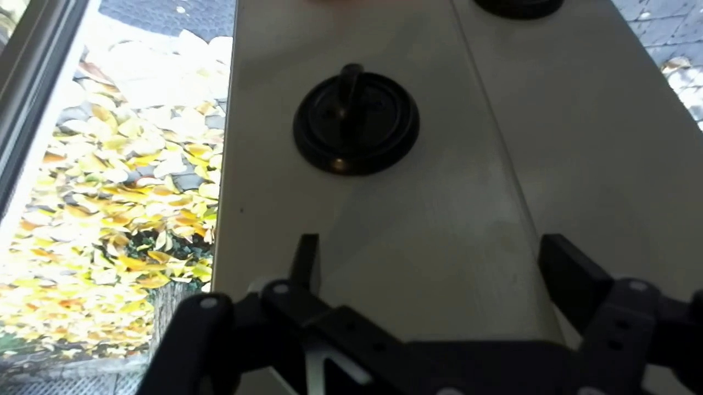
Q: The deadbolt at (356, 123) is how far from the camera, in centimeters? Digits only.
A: 19.9
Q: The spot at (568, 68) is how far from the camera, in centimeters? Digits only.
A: 25.5
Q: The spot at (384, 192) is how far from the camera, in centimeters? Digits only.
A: 19.2
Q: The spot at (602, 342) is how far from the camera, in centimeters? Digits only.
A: 8.5
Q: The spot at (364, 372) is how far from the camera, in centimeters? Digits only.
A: 7.9
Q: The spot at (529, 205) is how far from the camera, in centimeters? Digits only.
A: 19.3
